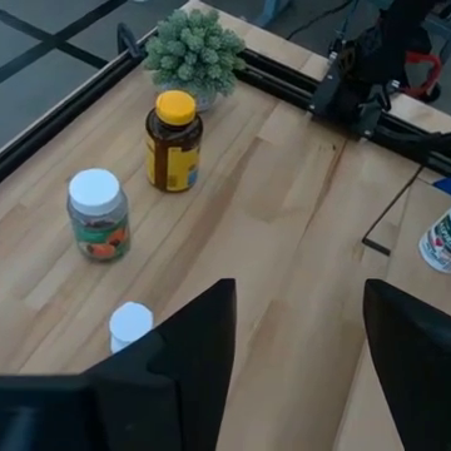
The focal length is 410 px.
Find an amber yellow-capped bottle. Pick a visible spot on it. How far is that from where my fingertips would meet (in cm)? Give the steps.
Where the fingertips would meet: at (304, 300), depth ≈ 11.0 cm
Amber yellow-capped bottle: at (173, 124), depth ≈ 48.8 cm
Ahead = object depth − fingertip depth = 48.8 − 11.0 = 37.8 cm
Right of the fingertips ≈ -12.3 cm
Down from the fingertips ≈ -14.5 cm
Distance = √(ahead² + right² + down²) = √(37.8² + (-12.3)² + (-14.5)²) = 42.3 cm
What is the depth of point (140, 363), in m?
0.062
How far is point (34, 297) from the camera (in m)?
0.460
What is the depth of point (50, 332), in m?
0.444
